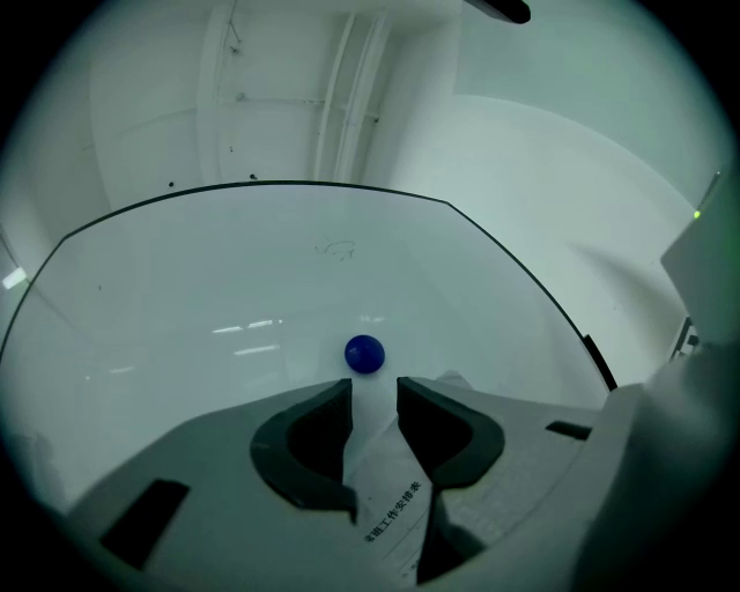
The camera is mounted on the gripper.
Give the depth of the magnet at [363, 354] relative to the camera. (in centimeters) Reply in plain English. The depth of the magnet at [363, 354] is 12.0 centimeters.
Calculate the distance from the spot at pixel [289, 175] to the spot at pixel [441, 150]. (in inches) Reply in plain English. As the crow flies, the spot at pixel [289, 175] to the spot at pixel [441, 150] is 65.4 inches.
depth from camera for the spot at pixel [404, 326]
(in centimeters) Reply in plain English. The spot at pixel [404, 326] is at a depth of 15.6 centimeters.
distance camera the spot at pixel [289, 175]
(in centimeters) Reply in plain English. Measured from the camera, the spot at pixel [289, 175] is 169.5 centimeters away.
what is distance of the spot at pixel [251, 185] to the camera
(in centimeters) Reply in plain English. The distance between the lens and the spot at pixel [251, 185] is 28.6 centimeters.
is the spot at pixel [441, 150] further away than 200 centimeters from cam No.
